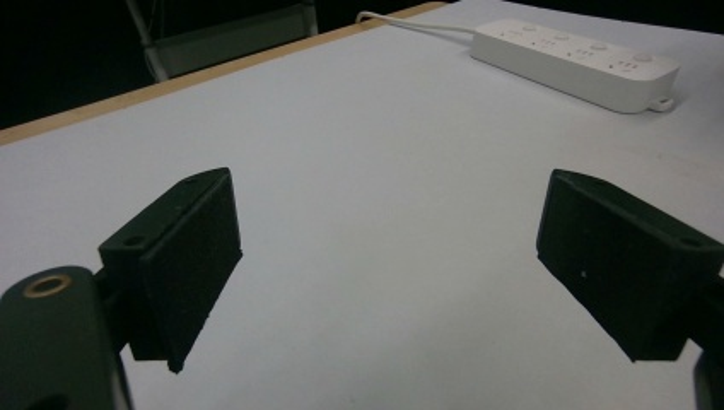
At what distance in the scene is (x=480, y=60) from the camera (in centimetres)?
44.0

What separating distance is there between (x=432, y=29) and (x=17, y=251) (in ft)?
1.763

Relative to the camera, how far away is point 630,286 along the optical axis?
0.240 feet

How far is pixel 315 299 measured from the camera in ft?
0.652

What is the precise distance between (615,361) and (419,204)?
136mm

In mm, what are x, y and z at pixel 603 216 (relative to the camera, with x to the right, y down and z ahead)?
(53, 3, 79)

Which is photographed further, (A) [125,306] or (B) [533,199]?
(B) [533,199]

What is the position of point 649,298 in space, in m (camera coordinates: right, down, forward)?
(0.055, 0.018, 0.069)

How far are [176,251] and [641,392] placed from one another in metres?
0.186

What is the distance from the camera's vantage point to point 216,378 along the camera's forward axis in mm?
169

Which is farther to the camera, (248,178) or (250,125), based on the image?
(250,125)

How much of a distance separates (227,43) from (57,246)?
1.275 m

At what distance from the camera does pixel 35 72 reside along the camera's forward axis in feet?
3.470

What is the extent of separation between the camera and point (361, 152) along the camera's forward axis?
30.7cm

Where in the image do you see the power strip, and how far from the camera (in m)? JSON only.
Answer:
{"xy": [576, 65], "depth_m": 0.343}

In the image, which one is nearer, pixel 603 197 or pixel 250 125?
pixel 603 197

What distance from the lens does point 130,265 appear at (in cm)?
6.5

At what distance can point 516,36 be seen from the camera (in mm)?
407
